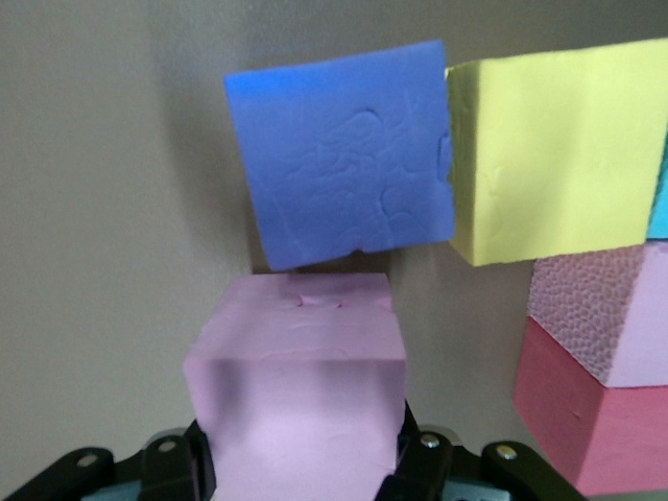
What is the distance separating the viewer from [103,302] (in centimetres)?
19.0

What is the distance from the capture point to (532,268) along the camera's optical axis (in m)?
0.20

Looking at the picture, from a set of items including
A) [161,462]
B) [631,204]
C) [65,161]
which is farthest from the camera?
[65,161]

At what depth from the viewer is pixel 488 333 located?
21.6 centimetres

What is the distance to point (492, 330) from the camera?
0.705 feet

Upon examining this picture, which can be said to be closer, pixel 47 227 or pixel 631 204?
pixel 631 204

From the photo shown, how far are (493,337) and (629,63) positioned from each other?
0.14 m

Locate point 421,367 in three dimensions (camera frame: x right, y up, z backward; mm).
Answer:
(46, -63, -220)

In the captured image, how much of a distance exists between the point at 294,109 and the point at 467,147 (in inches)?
2.08

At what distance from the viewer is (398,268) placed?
19.6 centimetres

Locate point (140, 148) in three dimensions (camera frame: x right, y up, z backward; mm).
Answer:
(-81, 43, -166)

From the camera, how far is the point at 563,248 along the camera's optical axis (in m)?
0.13

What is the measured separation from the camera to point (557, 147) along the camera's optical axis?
4.61 inches

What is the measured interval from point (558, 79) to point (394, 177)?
52 mm

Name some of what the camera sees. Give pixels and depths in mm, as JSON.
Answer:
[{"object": "pink block", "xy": [296, 366], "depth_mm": 109}, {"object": "yellow block", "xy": [552, 146], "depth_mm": 117}]

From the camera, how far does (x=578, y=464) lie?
0.17 m

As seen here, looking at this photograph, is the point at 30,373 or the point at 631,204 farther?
the point at 30,373

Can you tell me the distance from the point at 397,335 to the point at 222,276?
0.10 metres
